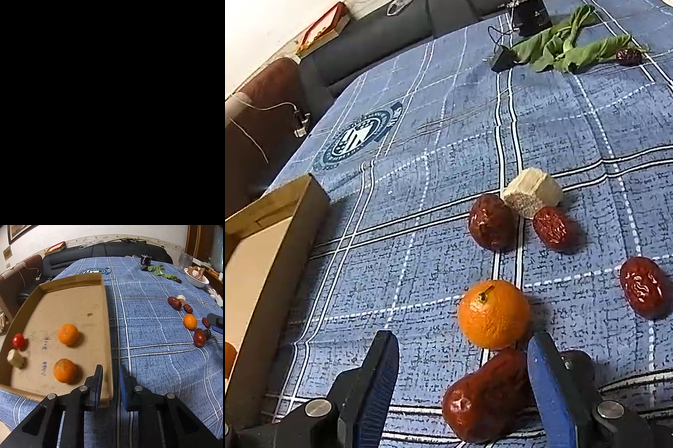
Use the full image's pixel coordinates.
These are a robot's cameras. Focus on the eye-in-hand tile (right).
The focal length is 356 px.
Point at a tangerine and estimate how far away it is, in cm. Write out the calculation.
Position in the image: (494, 313)
Edge pixels: (457, 319), (532, 310)
Size in the image = √((532 - 457)² + (319 - 310)²) = 76 px
Physical size ≈ 3.7 cm
Depth = focal length · physical size / size in the image = 356 · 3.7 / 76 = 17.3 cm
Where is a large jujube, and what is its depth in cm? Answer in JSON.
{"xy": [486, 397], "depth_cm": 13.8}
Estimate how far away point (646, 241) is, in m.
0.18
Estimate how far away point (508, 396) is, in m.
0.14
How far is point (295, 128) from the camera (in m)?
1.64
